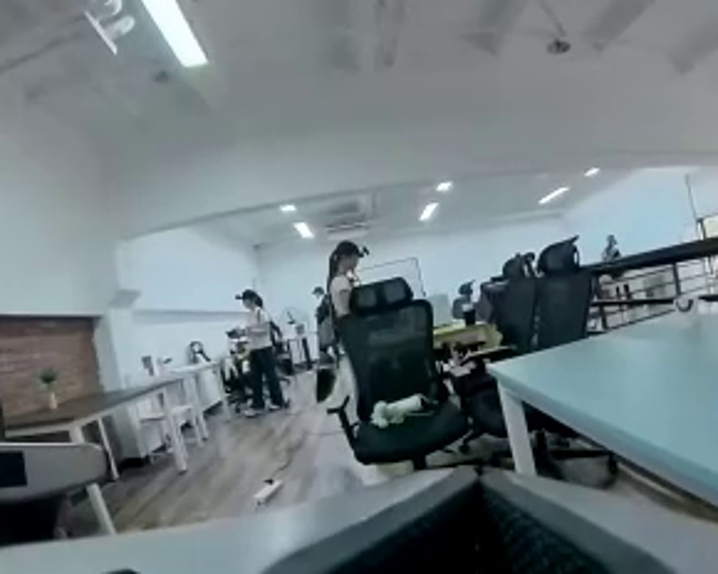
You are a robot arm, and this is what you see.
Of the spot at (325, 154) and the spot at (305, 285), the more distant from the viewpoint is the spot at (305, 285).
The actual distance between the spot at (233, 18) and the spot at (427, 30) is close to 1.76 m.
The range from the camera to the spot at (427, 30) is 3.22 m.
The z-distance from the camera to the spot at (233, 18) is 2.69 m.
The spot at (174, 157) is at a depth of 3.50 m.
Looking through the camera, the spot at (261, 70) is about 3.40 m away.
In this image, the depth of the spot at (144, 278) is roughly 4.05 m.
